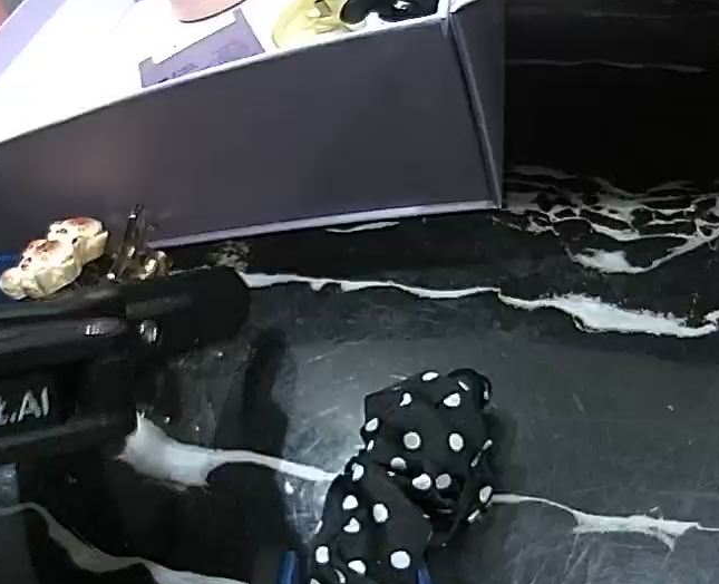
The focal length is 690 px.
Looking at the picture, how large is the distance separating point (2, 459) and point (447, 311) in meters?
0.105

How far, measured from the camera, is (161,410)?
0.173 metres

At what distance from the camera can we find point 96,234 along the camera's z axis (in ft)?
0.616

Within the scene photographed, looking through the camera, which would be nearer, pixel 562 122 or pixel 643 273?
pixel 643 273

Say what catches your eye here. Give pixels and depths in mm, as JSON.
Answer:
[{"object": "polka-dot scrunchie", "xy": [402, 473], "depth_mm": 120}]

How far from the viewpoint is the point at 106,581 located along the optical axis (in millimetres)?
145

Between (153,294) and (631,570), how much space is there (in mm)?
112

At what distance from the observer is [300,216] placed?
0.197m

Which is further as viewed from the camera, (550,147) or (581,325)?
(550,147)

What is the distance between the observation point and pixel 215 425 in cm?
16.4

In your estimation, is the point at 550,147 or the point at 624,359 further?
the point at 550,147

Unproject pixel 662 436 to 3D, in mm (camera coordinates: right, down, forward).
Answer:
(61, 28, 127)

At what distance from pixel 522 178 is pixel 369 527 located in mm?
110

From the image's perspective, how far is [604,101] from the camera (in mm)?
195

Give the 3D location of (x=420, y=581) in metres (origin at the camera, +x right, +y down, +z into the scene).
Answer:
(0.010, 0.046, 0.102)

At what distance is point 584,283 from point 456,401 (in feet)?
0.162

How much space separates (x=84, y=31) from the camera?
33.6 centimetres

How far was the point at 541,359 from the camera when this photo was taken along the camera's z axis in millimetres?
147
